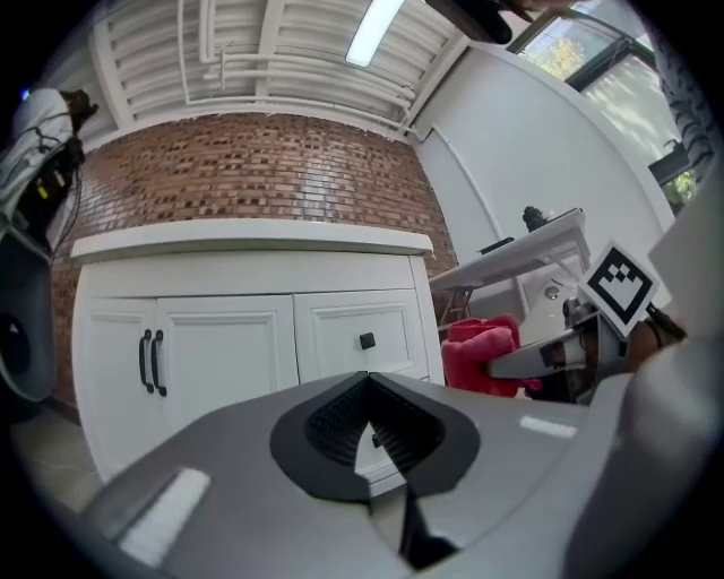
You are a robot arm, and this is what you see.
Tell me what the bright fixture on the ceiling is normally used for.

Lighting the room

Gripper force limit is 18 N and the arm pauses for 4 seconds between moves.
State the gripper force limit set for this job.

The gripper force limit is 18 N.

I want to know how far the spot at (480, 353) is from the camera. No need to be exact. Tell me briefly.

14 centimetres.

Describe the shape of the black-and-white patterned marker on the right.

It is a square, tilted so that it looks like a diamond.

Range to the cabinet at (339, 360)? No need to be exact. Tell me briefly.

Somewhere near 32 centimetres.

Which object has the greater depth, the spot at (285, 383) or the spot at (421, 206)? Tell me briefly.

I'd go with the spot at (421, 206).

what's the real distance the spot at (480, 353) to the spot at (231, 308)
No need to be exact. Tell me briefly.

Roughly 38 centimetres in a straight line.

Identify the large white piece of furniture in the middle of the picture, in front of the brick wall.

It is a white cabinet with doors and black handles.

